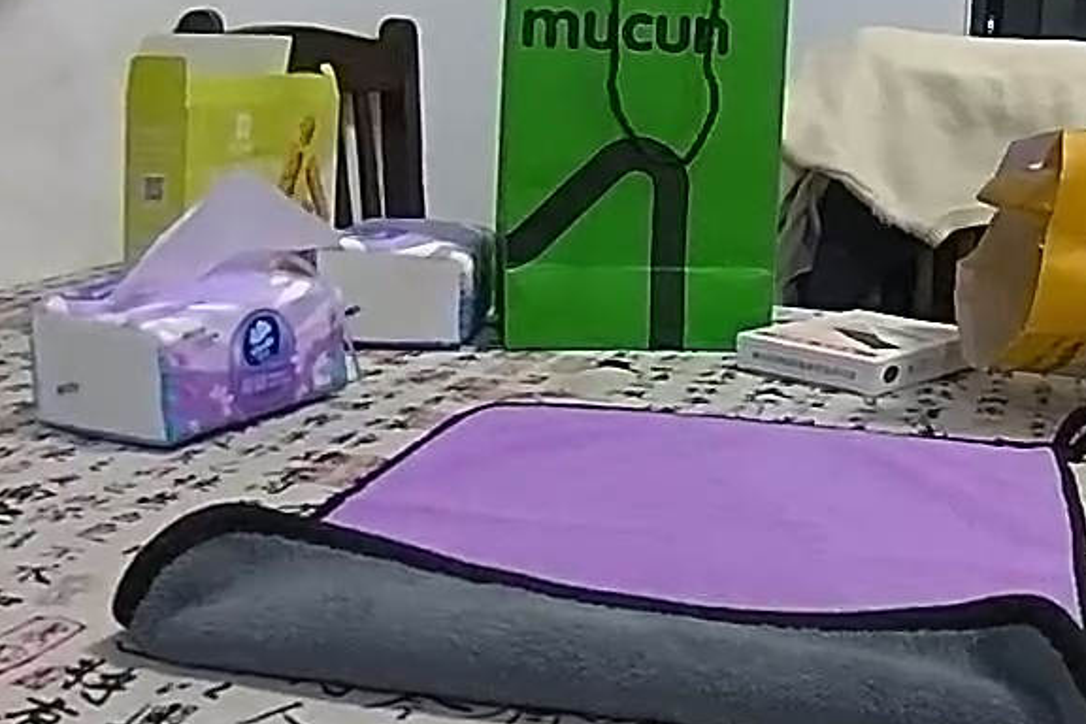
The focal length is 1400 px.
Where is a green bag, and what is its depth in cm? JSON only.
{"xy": [649, 38], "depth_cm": 82.0}
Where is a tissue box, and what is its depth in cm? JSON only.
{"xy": [408, 285], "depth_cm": 83.4}
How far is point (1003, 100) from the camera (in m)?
1.65
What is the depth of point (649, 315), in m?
0.88
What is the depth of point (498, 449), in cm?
62.2
